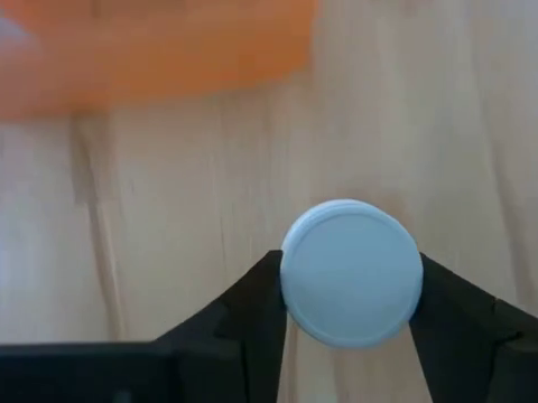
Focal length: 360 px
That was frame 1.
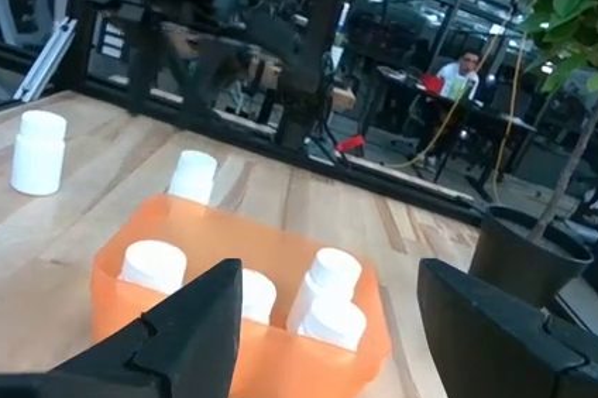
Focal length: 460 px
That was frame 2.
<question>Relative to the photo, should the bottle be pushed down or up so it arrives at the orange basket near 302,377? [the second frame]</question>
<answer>down</answer>
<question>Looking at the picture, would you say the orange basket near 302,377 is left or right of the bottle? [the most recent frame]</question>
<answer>right</answer>
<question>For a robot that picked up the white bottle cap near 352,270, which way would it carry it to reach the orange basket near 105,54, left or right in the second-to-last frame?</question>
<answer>left</answer>
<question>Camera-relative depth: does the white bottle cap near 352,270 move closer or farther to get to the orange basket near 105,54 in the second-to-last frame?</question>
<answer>farther</answer>
